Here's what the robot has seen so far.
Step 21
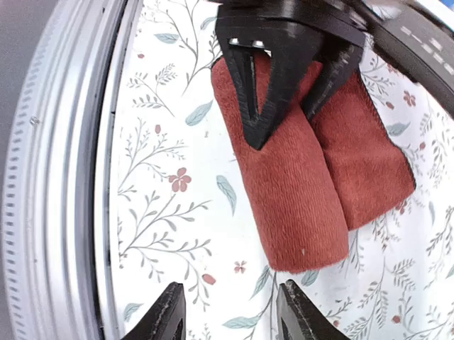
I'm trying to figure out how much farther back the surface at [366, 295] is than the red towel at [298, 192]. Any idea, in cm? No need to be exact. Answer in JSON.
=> {"result_cm": 3}
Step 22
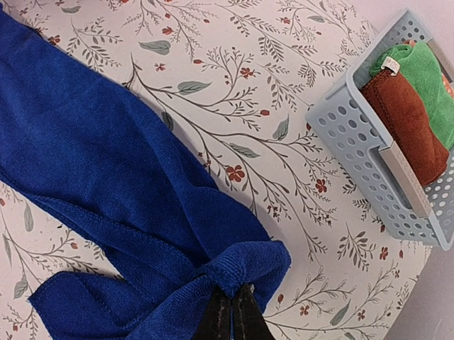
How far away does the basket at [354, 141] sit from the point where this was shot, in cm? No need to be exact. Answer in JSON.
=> {"result_cm": 20}
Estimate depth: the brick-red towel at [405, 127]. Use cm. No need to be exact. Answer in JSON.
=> {"result_cm": 22}
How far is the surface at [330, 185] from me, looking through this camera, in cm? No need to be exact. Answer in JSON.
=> {"result_cm": 23}
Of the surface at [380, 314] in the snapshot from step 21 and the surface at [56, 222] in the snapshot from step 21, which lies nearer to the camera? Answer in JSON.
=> {"result": "surface at [380, 314] in the snapshot from step 21"}
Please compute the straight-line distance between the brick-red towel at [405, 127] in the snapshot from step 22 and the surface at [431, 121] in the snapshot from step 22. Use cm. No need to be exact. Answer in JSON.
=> {"result_cm": 8}
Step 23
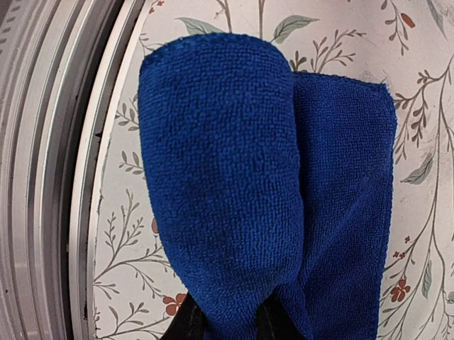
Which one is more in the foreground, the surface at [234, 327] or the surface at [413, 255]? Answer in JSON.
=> {"result": "surface at [234, 327]"}
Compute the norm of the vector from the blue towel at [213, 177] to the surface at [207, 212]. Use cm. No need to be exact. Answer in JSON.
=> {"result_cm": 1}
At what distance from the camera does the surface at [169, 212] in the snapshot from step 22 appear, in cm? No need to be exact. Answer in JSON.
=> {"result_cm": 18}
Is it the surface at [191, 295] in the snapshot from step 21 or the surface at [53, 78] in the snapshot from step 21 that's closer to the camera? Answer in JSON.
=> {"result": "surface at [191, 295] in the snapshot from step 21"}
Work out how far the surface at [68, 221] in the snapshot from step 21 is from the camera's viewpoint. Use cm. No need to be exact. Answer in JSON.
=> {"result_cm": 19}
